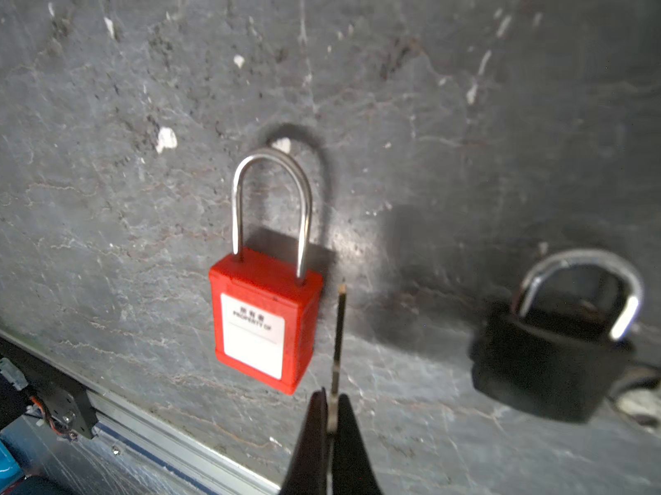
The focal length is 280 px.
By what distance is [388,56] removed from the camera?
7.4 centimetres

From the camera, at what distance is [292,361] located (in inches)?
4.10

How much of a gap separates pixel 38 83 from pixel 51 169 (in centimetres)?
4.0

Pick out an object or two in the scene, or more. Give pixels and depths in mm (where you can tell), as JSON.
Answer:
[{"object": "metal rail", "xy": [143, 424], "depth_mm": 237}, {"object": "pencil", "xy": [340, 334]}, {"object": "red padlock", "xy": [266, 317], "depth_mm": 99}]

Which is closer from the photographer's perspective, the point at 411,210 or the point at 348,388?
the point at 411,210

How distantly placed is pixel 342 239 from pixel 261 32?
6.4 centimetres

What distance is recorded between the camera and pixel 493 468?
0.115m

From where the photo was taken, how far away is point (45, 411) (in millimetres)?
271

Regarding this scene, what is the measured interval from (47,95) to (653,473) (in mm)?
269

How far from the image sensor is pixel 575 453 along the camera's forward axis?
0.099 metres

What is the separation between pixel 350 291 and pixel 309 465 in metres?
0.055

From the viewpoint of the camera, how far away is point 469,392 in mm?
105

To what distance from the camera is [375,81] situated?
7.7 cm

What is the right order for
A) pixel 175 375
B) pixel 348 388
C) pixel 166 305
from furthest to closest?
pixel 175 375, pixel 166 305, pixel 348 388

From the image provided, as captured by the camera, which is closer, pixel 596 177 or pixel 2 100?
pixel 596 177

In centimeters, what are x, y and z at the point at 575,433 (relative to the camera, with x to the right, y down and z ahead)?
(8.4, 6.0, 9.6)

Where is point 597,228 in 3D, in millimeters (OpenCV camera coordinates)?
(68, -4, 71)

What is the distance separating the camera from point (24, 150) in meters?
0.147
